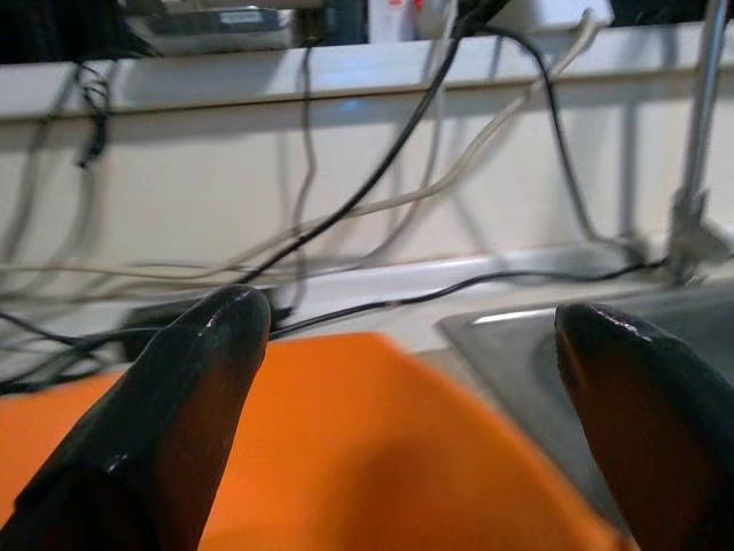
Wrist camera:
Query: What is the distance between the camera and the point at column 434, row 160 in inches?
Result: The camera is 17.8 in from the point at column 434, row 160.
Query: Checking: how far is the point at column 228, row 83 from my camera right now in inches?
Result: 15.3 in, roughly.
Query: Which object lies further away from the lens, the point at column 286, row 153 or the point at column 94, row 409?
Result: The point at column 286, row 153, by depth.
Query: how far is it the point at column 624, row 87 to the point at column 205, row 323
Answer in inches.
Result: It's about 20.3 in.
